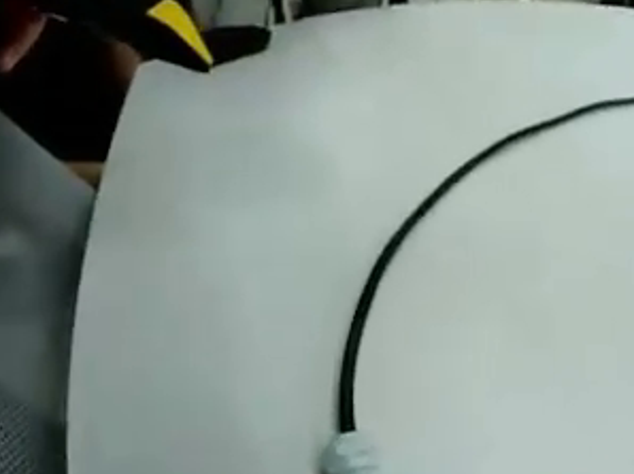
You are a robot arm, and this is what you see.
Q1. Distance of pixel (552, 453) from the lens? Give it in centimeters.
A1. ~14.7 centimeters

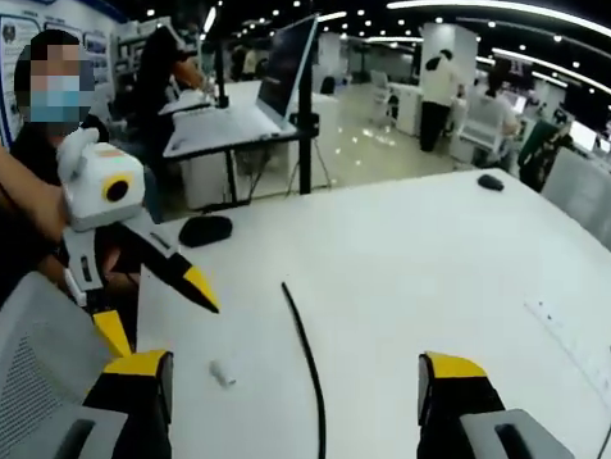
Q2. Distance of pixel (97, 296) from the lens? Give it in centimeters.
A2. ~17.1 centimeters

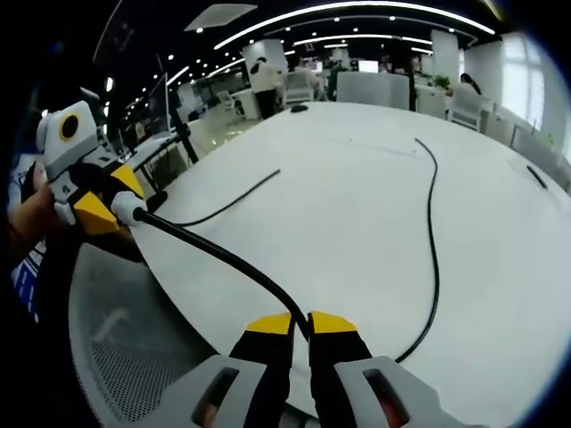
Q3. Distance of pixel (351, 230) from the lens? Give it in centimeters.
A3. ~29.0 centimeters

